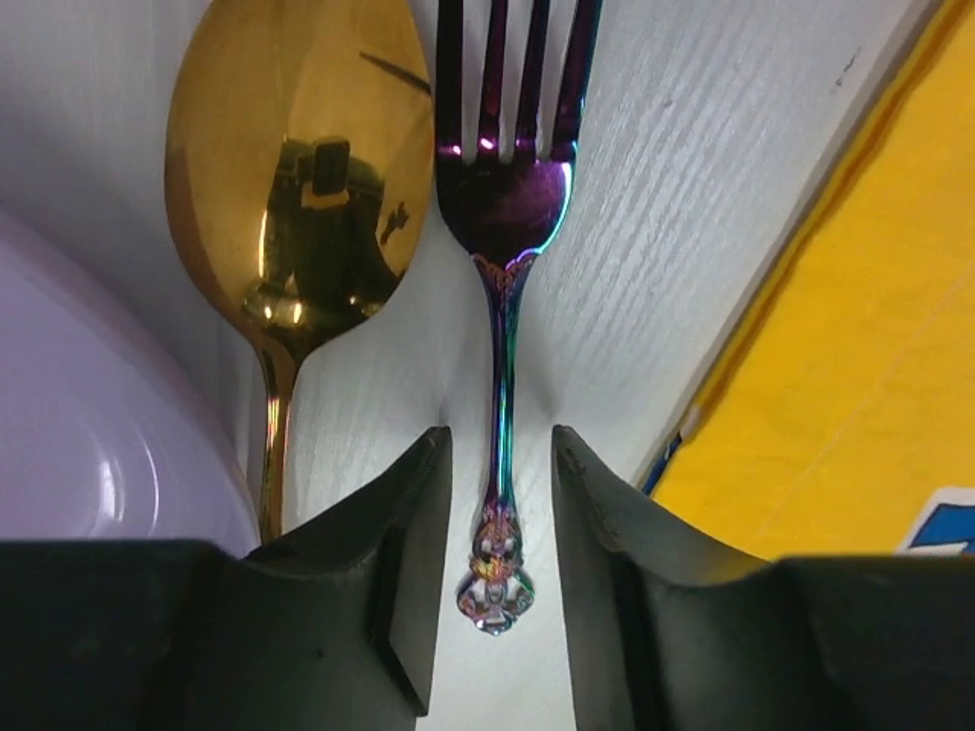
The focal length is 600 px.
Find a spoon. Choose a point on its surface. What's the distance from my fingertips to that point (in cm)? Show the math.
Where the fingertips would meet: pixel (499, 443), depth ~ 14.9 cm
Spoon: pixel (299, 140), depth ~ 9.9 cm
Ahead = object depth - fingertip depth = 9.9 - 14.9 = -5.0 cm
Right of the fingertips ~ -3.4 cm
Down from the fingertips ~ -5.7 cm
Straight-line distance = sqrt(ahead**2 + right**2 + down**2) = sqrt((-5.0)**2 + (-3.4)**2 + (-5.7)**2) = 8.3 cm
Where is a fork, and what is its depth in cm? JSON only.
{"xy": [503, 209], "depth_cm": 11.7}
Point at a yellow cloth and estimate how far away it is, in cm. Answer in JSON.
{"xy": [838, 399], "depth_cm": 15.4}
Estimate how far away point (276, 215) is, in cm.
10.3
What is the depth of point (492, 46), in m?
0.100
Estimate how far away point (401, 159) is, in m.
0.104
